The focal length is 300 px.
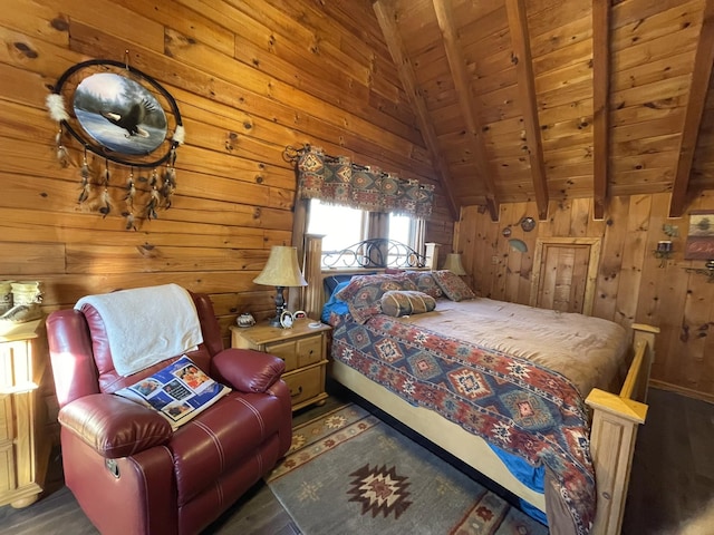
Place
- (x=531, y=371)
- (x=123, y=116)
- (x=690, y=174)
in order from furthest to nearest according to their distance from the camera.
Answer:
1. (x=690, y=174)
2. (x=123, y=116)
3. (x=531, y=371)

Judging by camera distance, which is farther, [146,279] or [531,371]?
[146,279]

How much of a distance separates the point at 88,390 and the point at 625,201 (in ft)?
15.7

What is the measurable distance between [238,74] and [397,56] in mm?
1862

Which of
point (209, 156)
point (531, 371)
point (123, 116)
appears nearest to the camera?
point (531, 371)

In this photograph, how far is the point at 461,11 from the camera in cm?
270

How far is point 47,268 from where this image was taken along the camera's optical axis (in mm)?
1630

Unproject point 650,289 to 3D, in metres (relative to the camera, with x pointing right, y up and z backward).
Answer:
(3.11, -0.23, -3.13)

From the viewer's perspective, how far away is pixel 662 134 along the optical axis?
2650mm

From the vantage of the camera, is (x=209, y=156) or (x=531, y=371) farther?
(x=209, y=156)

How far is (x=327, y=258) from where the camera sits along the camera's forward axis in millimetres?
3109

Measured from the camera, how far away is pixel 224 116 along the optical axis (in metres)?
2.18

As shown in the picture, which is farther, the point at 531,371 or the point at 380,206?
the point at 380,206

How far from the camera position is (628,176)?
3064mm

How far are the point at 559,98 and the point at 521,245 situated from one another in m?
1.79

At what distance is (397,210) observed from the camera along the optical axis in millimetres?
3533

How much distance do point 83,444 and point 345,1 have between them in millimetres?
3704

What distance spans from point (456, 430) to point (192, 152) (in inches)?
97.2

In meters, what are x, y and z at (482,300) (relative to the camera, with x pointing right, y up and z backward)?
(1.42, -0.37, -3.33)

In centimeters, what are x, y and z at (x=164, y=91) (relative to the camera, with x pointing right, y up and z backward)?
(-123, 112, -189)

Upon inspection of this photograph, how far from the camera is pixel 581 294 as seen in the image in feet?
11.6

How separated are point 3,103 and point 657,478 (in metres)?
4.14

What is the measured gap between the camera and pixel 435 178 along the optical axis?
4117 millimetres
